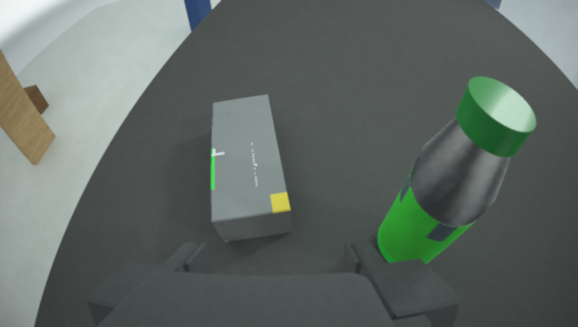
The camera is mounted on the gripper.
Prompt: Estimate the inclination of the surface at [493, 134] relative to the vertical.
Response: 0 degrees.

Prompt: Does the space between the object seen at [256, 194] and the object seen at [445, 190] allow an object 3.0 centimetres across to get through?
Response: Yes.

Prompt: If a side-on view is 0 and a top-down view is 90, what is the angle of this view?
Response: 52 degrees.

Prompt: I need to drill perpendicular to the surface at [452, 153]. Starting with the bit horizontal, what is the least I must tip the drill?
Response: 17 degrees.

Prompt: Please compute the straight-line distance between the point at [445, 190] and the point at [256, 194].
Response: 11.3 centimetres.

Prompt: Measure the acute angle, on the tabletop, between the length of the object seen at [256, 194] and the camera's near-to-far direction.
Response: 7 degrees.

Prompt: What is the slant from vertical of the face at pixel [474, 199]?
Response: 17 degrees.

